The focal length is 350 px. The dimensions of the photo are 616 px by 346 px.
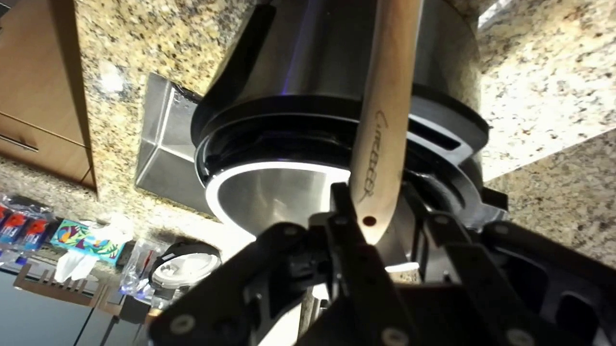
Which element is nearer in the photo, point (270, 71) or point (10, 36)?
point (270, 71)

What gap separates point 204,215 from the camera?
38.79 inches

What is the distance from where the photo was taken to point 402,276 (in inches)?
24.34

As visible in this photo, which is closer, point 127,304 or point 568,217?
point 568,217

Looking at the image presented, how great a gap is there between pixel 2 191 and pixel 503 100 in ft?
4.778

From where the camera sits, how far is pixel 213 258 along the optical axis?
3.925 ft

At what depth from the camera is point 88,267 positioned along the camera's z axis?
51.59 inches

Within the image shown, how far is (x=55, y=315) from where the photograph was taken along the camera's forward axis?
404.9 centimetres

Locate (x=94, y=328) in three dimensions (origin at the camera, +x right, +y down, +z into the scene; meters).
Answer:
(-2.555, 1.836, 4.182)

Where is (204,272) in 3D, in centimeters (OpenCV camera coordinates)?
(-37.3, 34.7, 124.0)

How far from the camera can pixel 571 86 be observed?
0.371 meters

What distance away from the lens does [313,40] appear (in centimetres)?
25.0

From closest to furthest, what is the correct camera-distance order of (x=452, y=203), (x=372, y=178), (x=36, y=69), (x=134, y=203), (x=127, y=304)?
(x=372, y=178)
(x=452, y=203)
(x=134, y=203)
(x=36, y=69)
(x=127, y=304)

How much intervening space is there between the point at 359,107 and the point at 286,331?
2.584 feet

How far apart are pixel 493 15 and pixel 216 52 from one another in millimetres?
309

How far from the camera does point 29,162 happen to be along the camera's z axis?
40.70 inches

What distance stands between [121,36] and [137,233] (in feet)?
3.167
